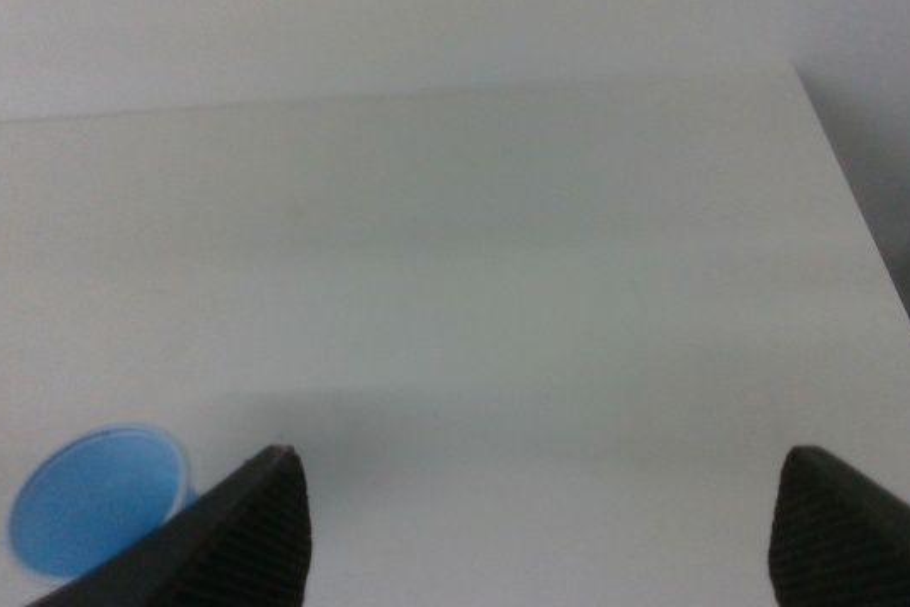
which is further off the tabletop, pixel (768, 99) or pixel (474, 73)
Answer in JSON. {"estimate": "pixel (474, 73)"}
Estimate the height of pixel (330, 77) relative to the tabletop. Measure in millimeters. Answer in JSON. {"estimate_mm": 33}
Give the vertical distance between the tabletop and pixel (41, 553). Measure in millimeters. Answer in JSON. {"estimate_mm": 45}
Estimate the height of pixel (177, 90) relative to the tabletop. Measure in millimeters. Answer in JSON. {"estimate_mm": 31}
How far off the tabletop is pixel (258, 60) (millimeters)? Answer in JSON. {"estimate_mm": 52}
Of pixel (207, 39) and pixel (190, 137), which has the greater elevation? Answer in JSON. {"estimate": "pixel (207, 39)"}
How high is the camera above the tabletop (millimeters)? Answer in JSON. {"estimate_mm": 332}
